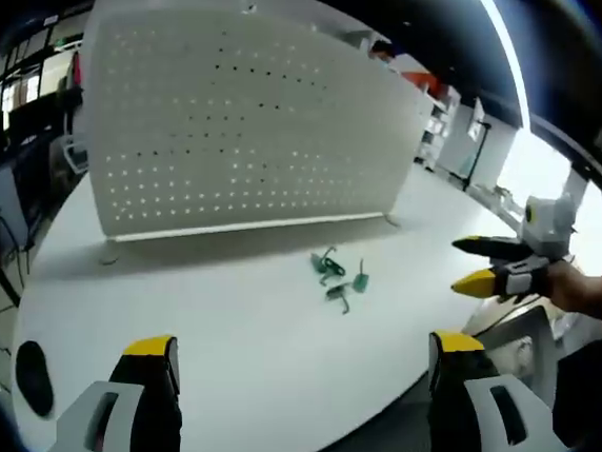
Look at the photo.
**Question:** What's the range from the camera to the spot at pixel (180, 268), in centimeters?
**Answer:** around 30.3 cm

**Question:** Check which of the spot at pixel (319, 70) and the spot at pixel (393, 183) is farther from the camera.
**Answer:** the spot at pixel (393, 183)

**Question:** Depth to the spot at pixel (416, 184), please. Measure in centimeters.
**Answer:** around 111.8 cm

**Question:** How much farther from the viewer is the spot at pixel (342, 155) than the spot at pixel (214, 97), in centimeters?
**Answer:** around 17.1 cm

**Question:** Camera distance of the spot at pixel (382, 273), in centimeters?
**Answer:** around 40.9 cm

